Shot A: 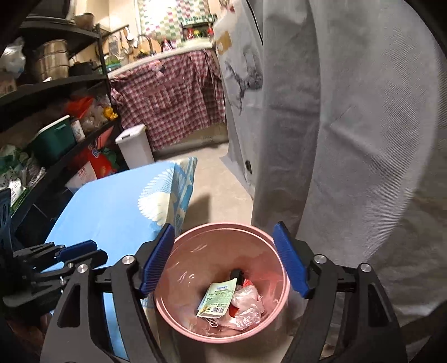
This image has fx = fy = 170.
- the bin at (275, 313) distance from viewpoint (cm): 19.3
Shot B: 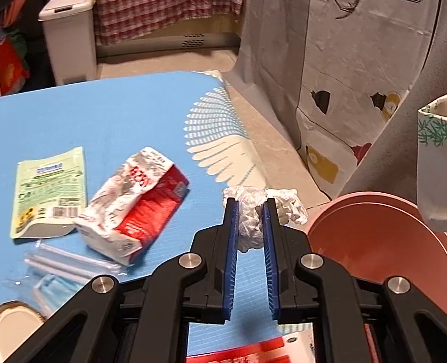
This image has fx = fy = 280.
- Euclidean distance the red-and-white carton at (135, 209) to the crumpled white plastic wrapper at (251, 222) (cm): 16.6
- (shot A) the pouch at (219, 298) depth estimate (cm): 35.8
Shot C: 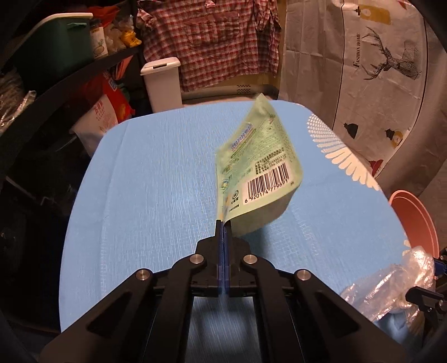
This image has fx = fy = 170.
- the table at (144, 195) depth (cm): 19.2
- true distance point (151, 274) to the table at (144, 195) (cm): 14.2
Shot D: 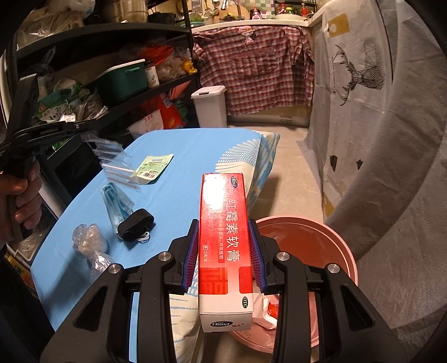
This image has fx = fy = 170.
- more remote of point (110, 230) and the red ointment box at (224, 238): point (110, 230)
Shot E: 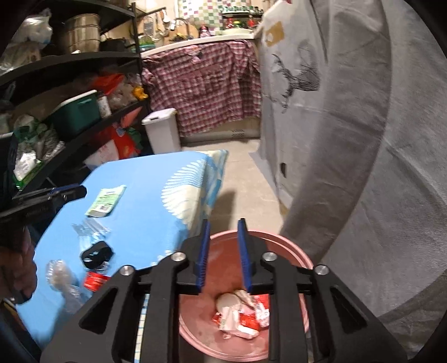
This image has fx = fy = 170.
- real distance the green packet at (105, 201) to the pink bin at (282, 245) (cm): 44.7
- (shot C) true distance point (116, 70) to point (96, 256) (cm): 68.6
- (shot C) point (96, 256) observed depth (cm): 13.7
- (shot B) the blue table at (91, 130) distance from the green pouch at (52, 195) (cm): 12.1
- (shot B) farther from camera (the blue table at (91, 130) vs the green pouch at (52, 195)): blue table
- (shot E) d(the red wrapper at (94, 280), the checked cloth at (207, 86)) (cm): 120.0
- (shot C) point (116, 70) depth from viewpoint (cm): 47.4
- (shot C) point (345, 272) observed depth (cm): 12.7
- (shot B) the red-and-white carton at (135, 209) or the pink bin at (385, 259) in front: red-and-white carton
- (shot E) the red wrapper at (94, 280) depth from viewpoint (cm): 18.8
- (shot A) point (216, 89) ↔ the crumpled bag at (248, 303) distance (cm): 120.4
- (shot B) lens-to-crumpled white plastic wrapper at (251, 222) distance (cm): 13.1
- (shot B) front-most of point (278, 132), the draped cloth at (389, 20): draped cloth at (389, 20)
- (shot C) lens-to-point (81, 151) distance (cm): 32.3
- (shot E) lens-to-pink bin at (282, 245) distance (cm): 30.3
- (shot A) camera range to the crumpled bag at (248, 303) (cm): 30.1
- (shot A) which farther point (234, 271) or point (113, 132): point (113, 132)
